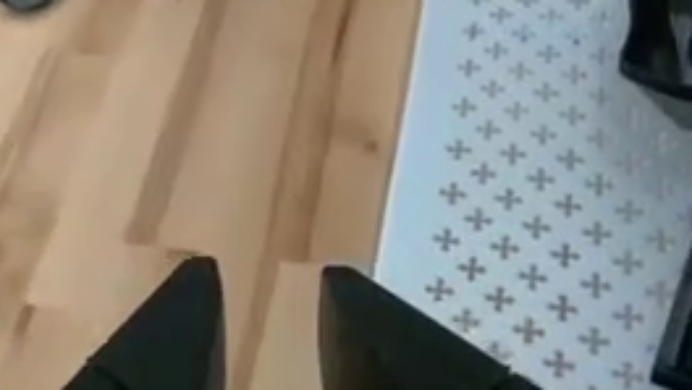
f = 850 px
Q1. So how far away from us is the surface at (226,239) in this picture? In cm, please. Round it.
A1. 44 cm

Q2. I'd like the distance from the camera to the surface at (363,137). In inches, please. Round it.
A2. 18 in

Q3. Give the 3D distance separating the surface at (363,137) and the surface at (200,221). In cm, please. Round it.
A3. 10 cm

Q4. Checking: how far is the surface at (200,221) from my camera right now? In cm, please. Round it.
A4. 45 cm

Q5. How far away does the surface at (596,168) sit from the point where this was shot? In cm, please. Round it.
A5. 26 cm

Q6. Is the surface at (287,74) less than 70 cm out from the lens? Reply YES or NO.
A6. YES

